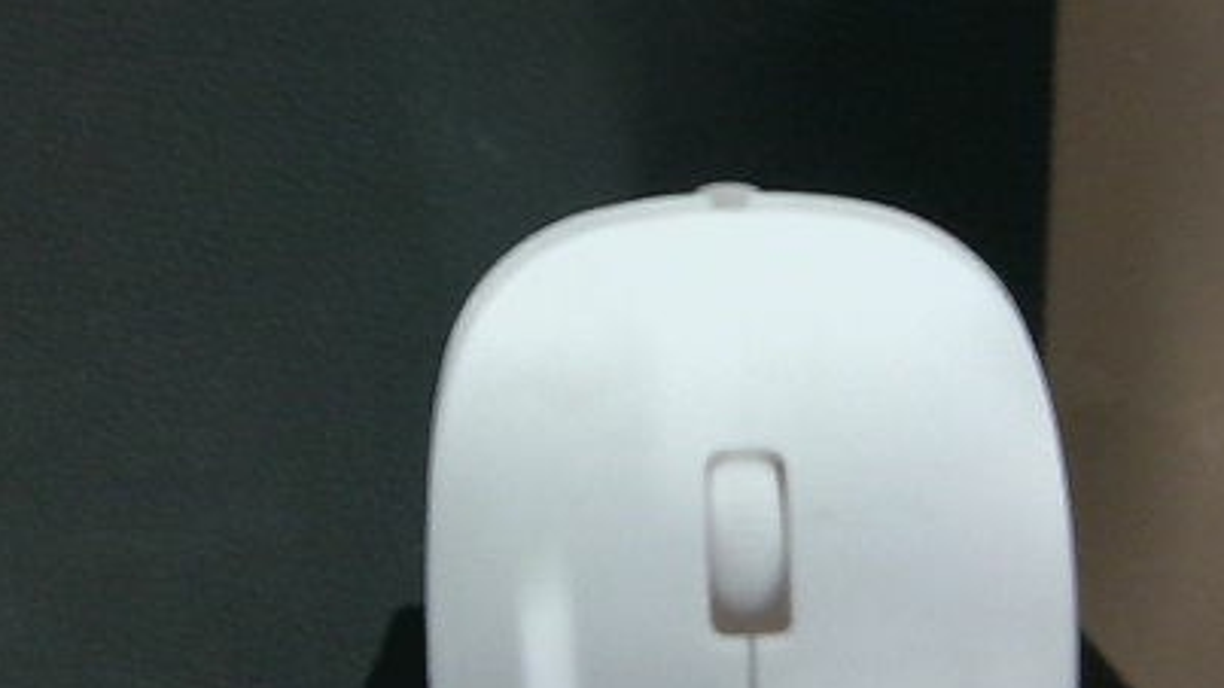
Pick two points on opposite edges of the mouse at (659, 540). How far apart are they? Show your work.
Actual span ≈ 5.9 cm
Edge pixels: (427, 540), (1070, 540)
Span in the image = 1070 − 427 = 643 px
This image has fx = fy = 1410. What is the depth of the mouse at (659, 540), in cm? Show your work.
Depth = focal length × actual span / span in the image = 1410 × 5.9 / 643 = 12.9 cm
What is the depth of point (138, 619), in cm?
20.5
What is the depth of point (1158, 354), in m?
0.206
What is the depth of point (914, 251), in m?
0.129
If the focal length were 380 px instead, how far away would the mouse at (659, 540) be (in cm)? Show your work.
Depth = focal length × actual span / span in the image = 380 × 5.9 / 643 = 3.5 cm
